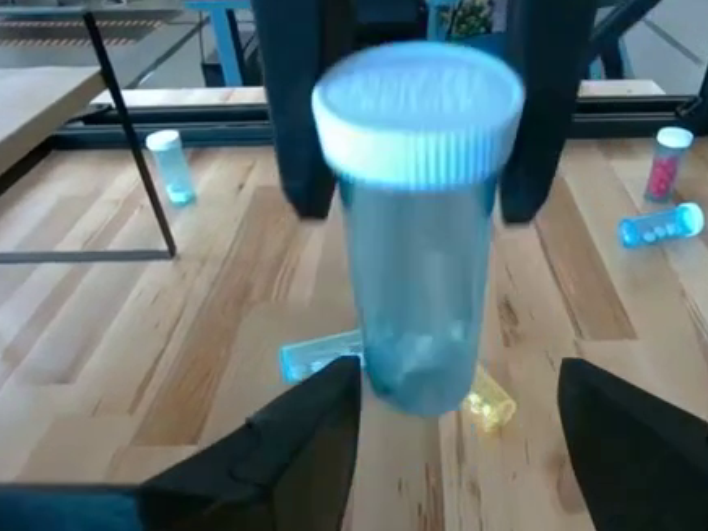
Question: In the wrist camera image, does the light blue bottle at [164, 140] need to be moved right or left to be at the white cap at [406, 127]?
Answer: Right.

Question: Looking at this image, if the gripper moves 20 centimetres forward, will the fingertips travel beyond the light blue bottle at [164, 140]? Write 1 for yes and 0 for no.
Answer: 0

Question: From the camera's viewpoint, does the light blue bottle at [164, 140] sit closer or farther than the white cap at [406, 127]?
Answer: Farther.

